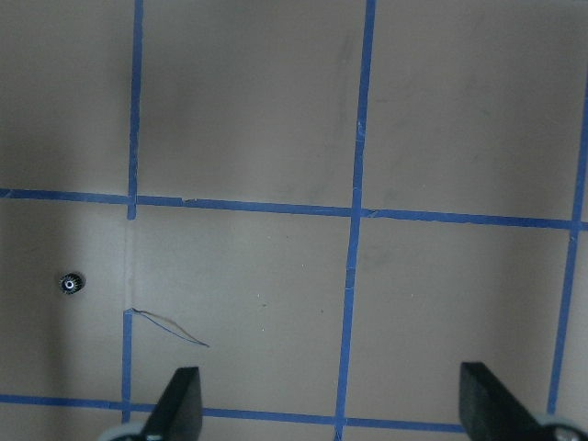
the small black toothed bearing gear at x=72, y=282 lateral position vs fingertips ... 259 mm left
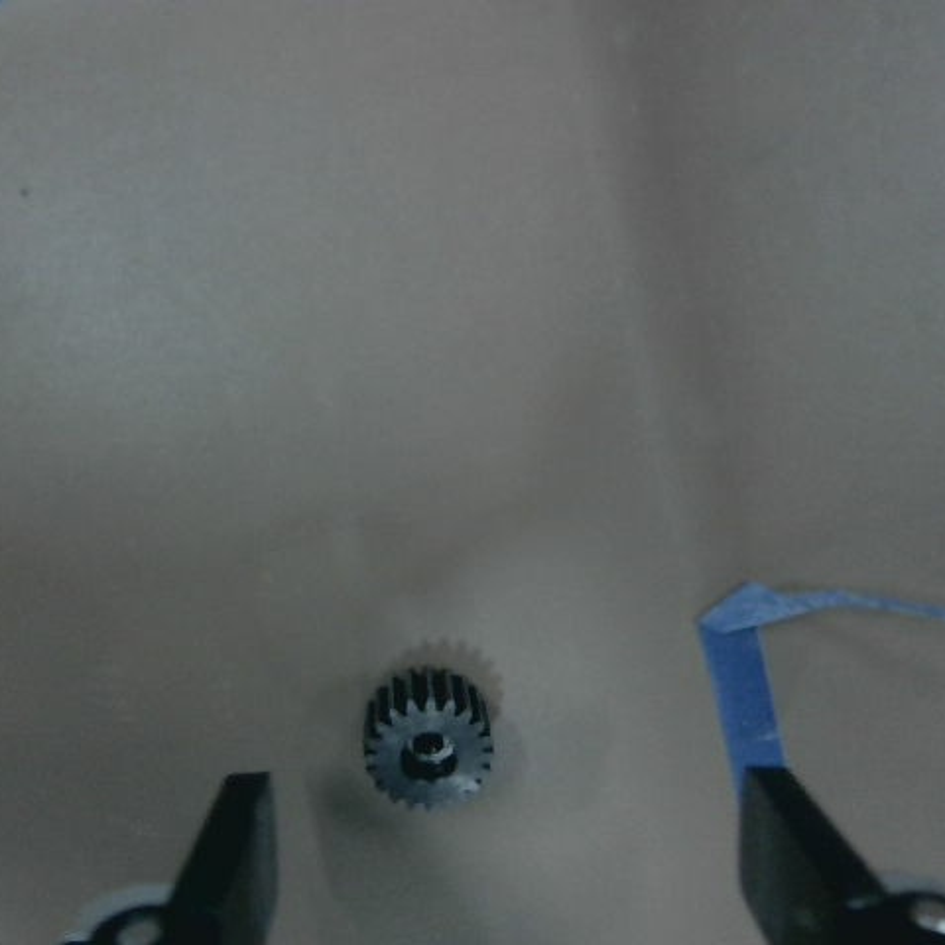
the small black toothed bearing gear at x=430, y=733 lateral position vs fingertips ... 13 mm left
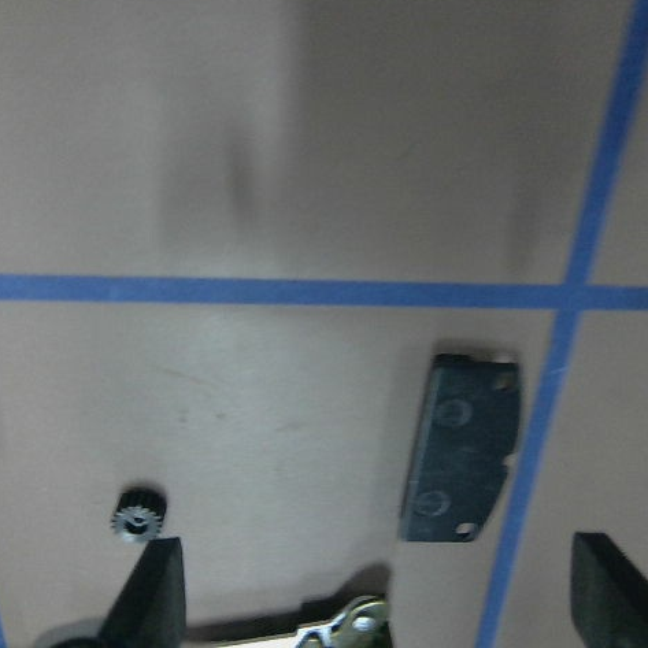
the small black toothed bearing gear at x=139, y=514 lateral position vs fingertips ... 89 mm left
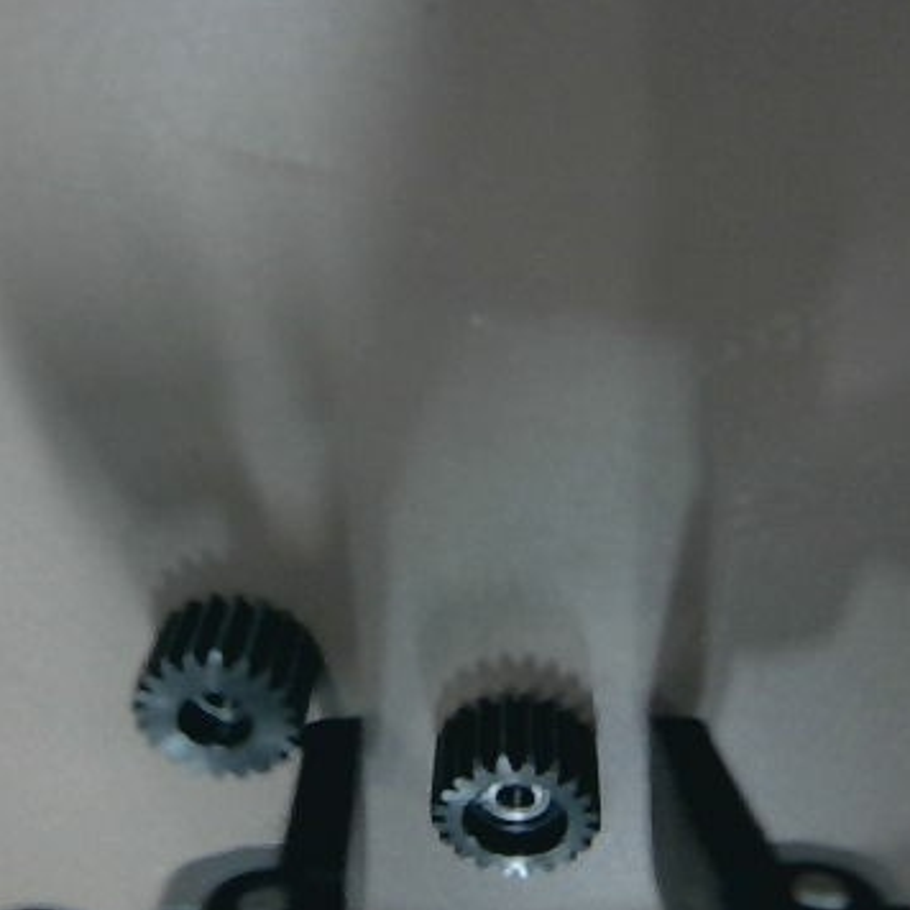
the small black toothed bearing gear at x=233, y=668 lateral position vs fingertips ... 34 mm left
